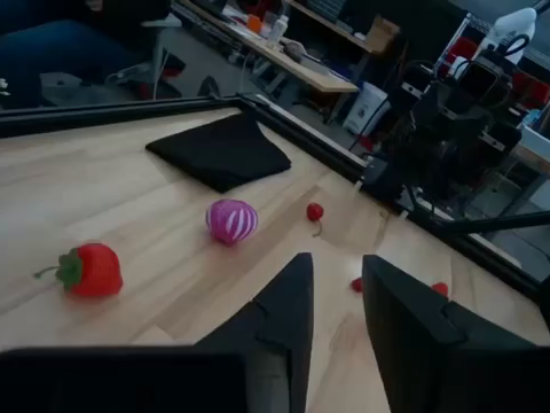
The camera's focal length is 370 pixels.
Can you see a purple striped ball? yes
